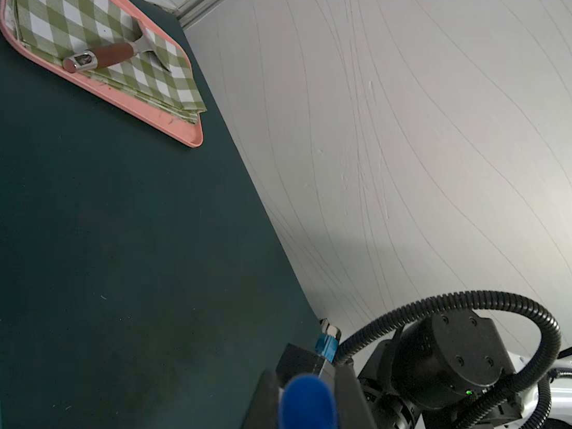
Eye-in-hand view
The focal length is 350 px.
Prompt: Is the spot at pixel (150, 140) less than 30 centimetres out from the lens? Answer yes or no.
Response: no

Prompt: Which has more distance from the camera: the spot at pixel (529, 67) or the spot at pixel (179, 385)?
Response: Measured from the camera, the farther of the spot at pixel (179, 385) and the spot at pixel (529, 67) is the spot at pixel (529, 67).

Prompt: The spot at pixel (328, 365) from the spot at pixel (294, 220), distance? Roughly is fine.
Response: distance from the spot at pixel (328, 365) to the spot at pixel (294, 220) is roughly 54 centimetres

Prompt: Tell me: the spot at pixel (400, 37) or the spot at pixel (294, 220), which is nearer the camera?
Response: Between the spot at pixel (294, 220) and the spot at pixel (400, 37), the nearer to the camera turns out to be the spot at pixel (400, 37).

